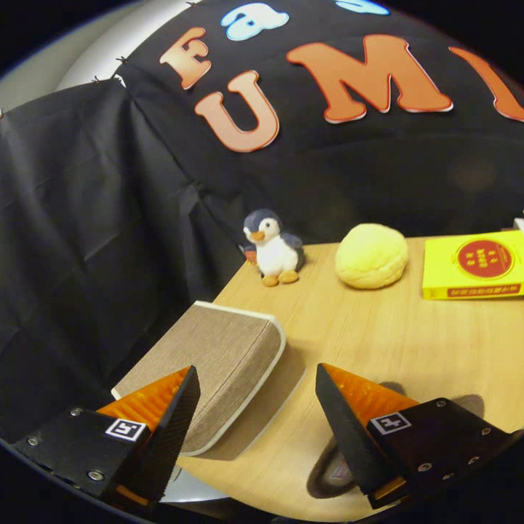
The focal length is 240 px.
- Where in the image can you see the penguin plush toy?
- (273, 249)
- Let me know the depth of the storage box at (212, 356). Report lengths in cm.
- 31.0 centimetres
